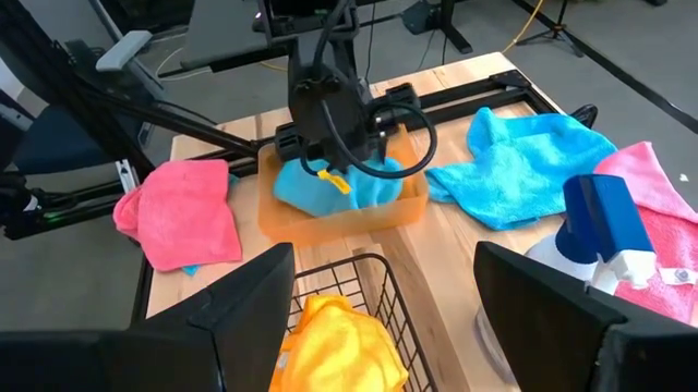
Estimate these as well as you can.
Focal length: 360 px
- camera range to the tray seen at x=404, y=207: 51.2cm
- the tray seen at x=404, y=207 left/right from fingers: right: 5.9cm
